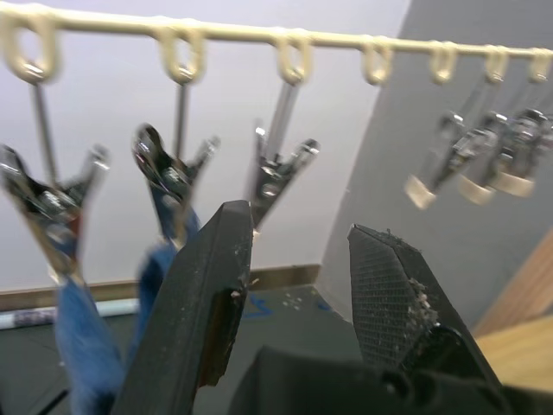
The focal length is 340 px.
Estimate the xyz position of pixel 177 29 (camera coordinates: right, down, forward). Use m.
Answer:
(-0.040, -0.072, 0.138)

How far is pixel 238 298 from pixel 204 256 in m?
0.011

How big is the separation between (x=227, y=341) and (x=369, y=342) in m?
0.034

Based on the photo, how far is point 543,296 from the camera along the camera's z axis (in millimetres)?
482

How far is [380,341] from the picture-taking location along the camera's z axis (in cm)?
7.5

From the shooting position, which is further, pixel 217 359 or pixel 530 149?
pixel 530 149

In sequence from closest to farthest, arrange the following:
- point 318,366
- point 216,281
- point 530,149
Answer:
point 318,366
point 216,281
point 530,149

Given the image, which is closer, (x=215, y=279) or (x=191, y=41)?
(x=215, y=279)

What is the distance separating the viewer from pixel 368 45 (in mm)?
185

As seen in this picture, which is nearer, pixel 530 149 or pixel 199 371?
pixel 199 371

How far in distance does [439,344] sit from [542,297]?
1.841 ft

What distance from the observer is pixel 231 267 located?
0.070 metres

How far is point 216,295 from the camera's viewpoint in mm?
65

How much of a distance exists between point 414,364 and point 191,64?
143mm

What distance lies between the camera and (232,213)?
0.087 m

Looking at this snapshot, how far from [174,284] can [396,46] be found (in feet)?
0.594

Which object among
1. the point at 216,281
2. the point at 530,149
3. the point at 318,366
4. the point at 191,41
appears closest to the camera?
the point at 318,366

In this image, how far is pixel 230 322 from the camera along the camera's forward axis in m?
0.069

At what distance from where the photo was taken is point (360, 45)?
0.188 meters

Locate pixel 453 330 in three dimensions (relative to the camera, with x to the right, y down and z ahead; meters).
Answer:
(0.033, 0.023, 0.063)

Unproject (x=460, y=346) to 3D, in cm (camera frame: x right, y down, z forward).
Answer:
(3.4, 2.6, 6.2)

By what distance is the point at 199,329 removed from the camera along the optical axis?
2.36 inches

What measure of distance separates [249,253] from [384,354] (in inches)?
1.44
